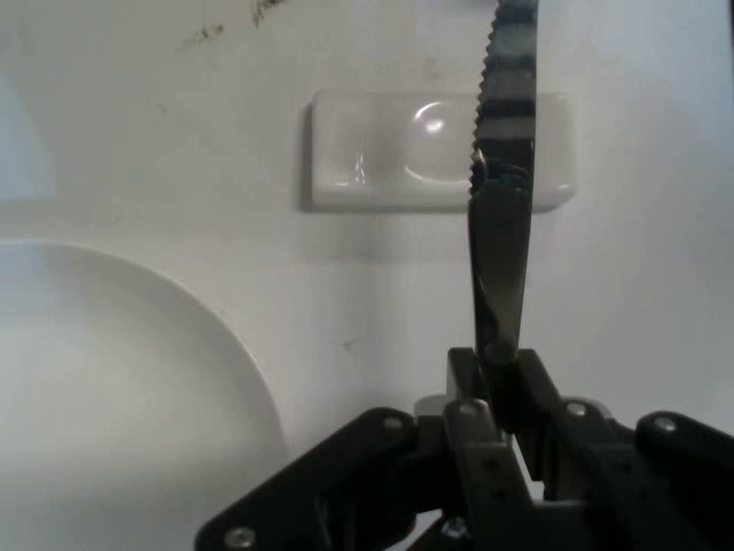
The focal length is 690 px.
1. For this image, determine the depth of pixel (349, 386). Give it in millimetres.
Roughly 266 millimetres.
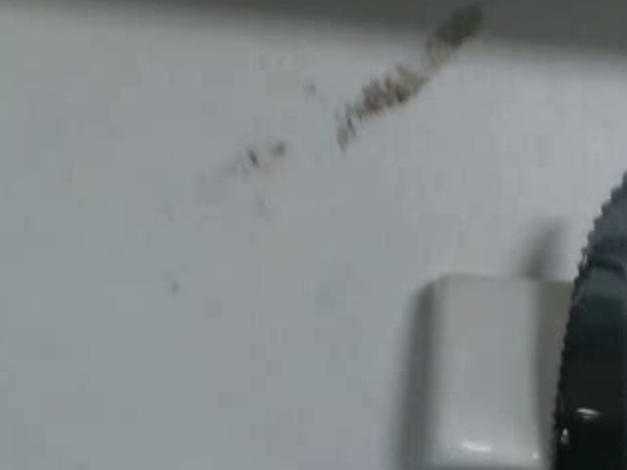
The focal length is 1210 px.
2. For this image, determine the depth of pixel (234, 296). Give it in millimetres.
Roughly 262 millimetres.
